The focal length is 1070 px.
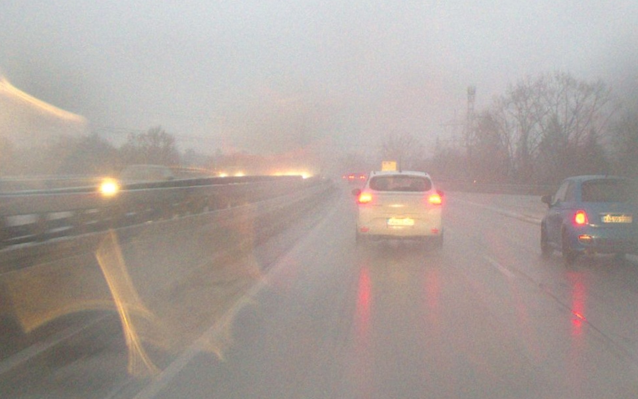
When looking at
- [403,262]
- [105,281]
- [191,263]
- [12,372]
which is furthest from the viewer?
[403,262]

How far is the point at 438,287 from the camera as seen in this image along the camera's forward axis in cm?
1961

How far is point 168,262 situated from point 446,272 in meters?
5.62

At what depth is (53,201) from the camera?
1130 cm

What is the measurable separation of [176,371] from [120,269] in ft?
20.0

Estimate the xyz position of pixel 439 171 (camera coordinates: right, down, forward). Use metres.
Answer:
(2.22, -0.48, 19.58)

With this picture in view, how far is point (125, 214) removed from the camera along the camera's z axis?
14.5 m

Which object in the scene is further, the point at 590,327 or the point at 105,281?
the point at 590,327

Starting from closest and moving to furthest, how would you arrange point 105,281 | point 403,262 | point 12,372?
point 12,372, point 105,281, point 403,262

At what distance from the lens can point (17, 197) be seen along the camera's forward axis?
35.8ft

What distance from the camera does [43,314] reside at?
33.6ft

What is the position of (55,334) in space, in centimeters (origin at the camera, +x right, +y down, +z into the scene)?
(-224, 110, 942)

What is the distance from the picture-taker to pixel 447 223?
19.7 m

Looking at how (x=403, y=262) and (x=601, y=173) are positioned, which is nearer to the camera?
(x=601, y=173)

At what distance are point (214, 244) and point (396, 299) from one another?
145 inches

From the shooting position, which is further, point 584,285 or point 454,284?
point 454,284

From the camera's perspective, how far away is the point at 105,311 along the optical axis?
11.1 m

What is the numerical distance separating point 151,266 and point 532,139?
6.24 m

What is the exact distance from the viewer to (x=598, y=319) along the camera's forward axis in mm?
16655

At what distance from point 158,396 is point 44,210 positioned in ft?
13.5

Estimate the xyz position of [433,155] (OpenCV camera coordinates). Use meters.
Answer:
(2.11, -0.78, 19.56)

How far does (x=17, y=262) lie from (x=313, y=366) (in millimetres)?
3388

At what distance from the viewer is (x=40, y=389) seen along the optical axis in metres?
7.92
